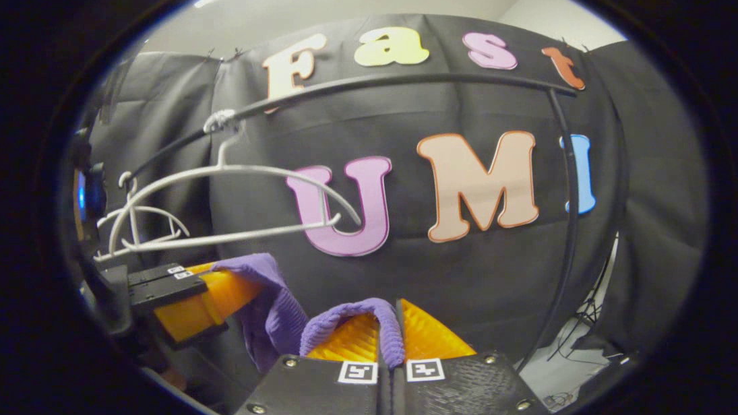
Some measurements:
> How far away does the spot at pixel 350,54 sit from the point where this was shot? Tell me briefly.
It's about 54.5 centimeters away.
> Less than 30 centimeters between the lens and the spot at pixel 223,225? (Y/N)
N.
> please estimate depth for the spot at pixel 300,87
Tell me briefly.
Depth: 58.1 centimeters.
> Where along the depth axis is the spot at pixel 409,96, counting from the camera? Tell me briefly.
I'd say 51.8 centimeters.
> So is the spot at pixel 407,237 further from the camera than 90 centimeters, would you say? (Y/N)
N.
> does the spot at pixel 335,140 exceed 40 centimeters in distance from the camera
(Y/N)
Y.
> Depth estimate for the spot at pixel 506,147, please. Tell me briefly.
Somewhere near 46.7 centimeters.
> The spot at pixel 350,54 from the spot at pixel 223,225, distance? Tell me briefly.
My estimate is 78.5 centimeters.
